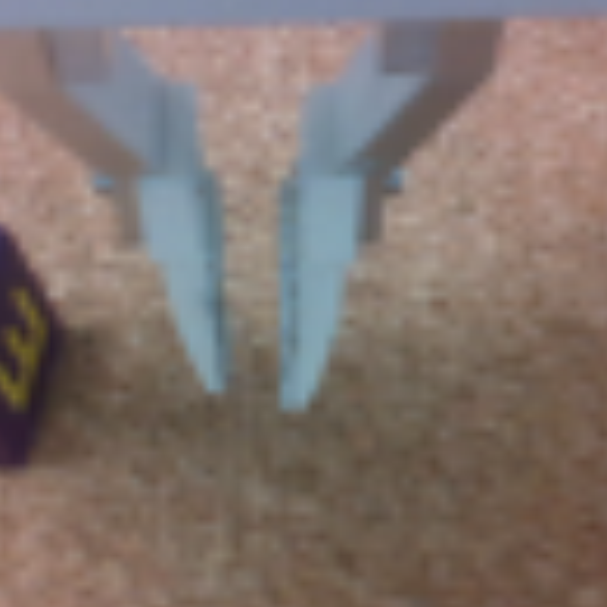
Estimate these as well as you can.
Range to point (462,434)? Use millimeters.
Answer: About 188 mm
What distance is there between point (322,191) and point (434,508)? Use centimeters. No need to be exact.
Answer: About 6 cm
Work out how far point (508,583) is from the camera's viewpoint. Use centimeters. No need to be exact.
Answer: About 17 cm
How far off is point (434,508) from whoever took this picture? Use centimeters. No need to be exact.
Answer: About 18 cm
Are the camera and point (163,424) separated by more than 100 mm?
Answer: Yes
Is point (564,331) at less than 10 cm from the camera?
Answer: No
